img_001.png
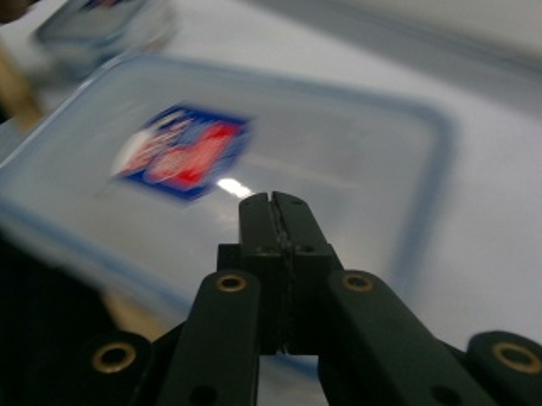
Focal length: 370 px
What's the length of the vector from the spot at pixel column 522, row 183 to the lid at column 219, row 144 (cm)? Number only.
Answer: 18.3
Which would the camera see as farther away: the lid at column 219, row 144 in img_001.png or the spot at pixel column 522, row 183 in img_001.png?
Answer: lid at column 219, row 144 in img_001.png
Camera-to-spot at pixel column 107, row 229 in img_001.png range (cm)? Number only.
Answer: 22.7
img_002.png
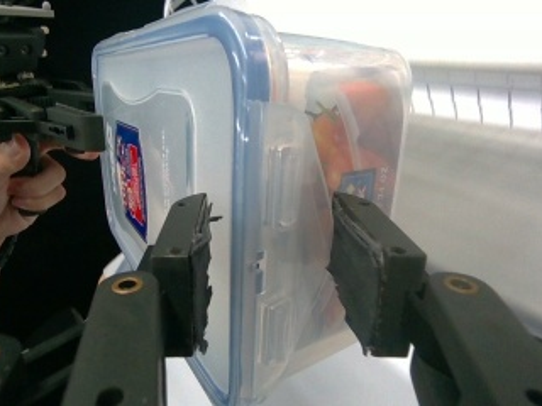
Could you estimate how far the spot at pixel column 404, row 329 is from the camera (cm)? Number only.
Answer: 7.9
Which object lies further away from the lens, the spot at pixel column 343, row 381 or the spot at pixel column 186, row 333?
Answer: spot at pixel column 343, row 381
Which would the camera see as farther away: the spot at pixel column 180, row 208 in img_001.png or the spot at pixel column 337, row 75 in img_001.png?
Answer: spot at pixel column 337, row 75 in img_001.png
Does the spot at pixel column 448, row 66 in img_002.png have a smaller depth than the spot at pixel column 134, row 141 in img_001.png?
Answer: No
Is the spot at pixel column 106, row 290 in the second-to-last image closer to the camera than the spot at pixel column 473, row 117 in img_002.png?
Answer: Yes
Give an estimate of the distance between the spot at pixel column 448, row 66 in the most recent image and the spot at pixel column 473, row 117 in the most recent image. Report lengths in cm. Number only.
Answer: 8.9
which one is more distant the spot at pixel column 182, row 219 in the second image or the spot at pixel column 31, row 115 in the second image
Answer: spot at pixel column 31, row 115 in the second image
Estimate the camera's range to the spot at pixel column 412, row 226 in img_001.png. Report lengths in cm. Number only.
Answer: 20.7
